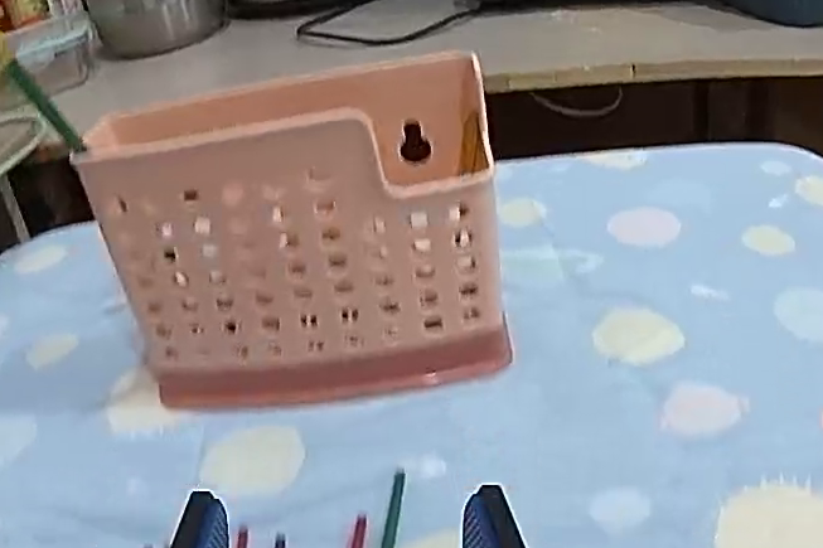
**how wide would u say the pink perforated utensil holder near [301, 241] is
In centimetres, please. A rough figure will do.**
Roughly 18 centimetres

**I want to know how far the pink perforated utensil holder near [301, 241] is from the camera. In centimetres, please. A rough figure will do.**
Roughly 34 centimetres

